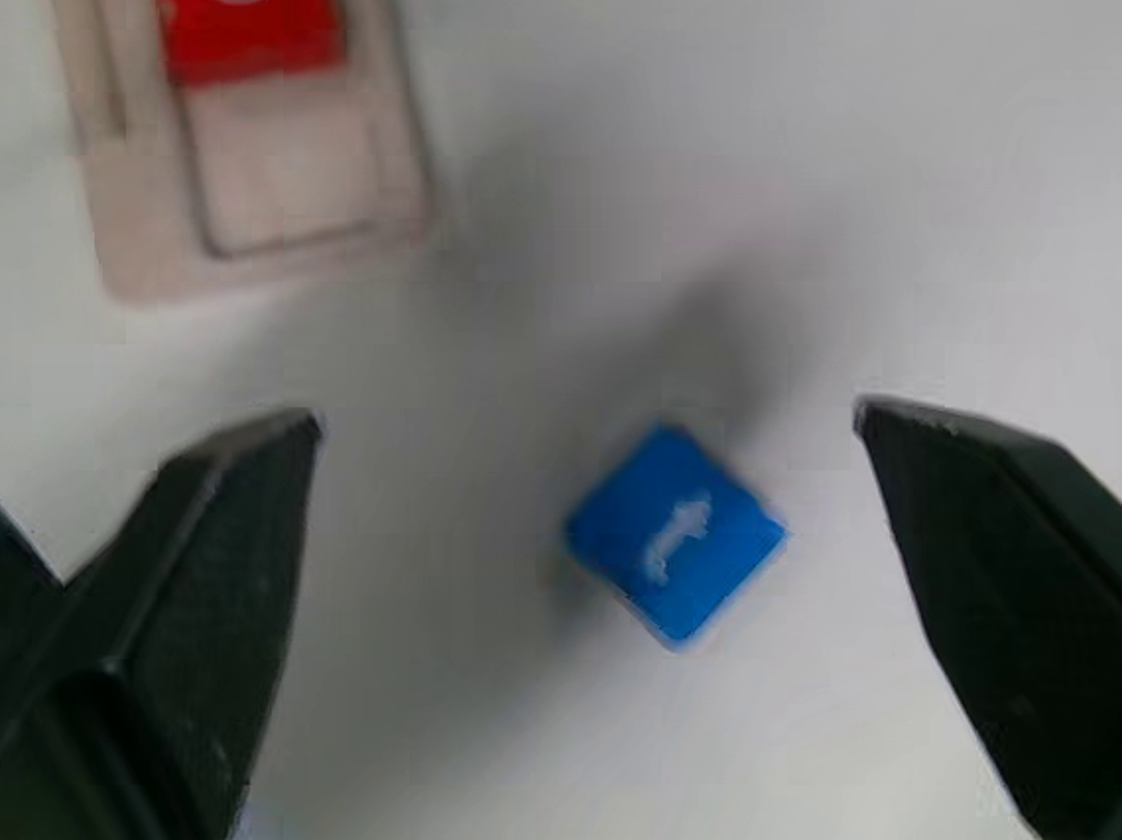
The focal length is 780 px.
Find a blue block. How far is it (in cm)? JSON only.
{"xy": [668, 528], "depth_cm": 14.9}
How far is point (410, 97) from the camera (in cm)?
17.5
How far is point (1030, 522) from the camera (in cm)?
6.9
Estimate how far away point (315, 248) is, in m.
0.17
